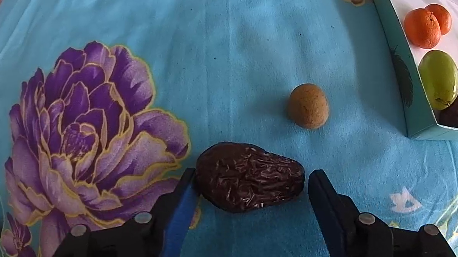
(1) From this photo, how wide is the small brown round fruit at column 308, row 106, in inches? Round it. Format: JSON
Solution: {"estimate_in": 1}
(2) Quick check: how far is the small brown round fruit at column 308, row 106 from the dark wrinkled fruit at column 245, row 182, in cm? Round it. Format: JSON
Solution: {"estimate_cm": 5}
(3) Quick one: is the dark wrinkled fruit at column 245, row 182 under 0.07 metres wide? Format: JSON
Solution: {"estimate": true}
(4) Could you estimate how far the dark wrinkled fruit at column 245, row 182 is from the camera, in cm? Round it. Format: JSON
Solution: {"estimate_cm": 10}
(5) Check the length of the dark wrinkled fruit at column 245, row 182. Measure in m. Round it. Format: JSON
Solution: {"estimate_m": 0.05}
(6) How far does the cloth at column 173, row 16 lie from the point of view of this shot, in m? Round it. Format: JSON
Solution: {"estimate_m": 0.17}
